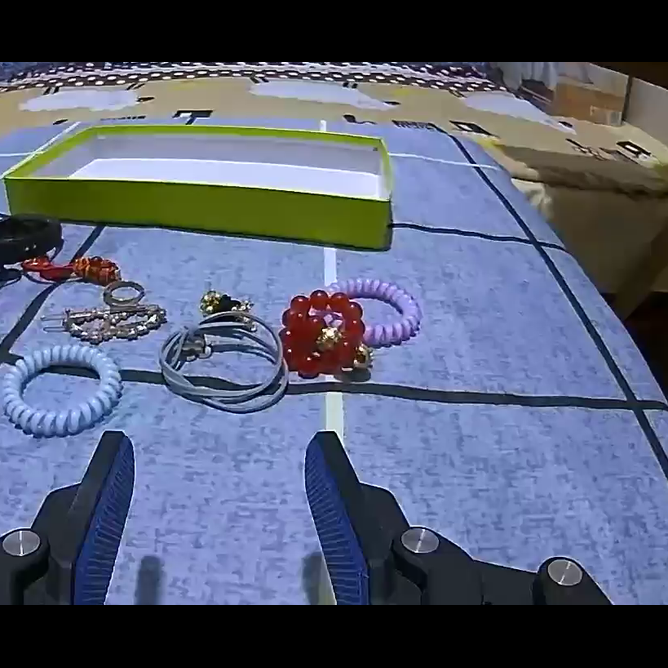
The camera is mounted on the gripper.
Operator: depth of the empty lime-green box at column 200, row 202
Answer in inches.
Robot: approximately 11.9 in
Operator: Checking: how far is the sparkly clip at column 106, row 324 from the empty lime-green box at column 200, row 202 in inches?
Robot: approximately 4.4 in
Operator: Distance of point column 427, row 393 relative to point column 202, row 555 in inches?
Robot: approximately 4.6 in
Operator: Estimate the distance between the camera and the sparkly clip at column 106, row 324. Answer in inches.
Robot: approximately 9.0 in
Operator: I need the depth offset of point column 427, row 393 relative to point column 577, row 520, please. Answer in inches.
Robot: approximately 1.9 in
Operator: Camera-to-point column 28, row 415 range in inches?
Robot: approximately 6.6 in
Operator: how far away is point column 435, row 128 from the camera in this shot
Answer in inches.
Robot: approximately 34.5 in
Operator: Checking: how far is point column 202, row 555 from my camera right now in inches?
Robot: approximately 5.6 in
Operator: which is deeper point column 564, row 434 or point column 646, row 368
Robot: point column 646, row 368
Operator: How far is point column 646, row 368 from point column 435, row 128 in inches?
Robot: approximately 29.2 in
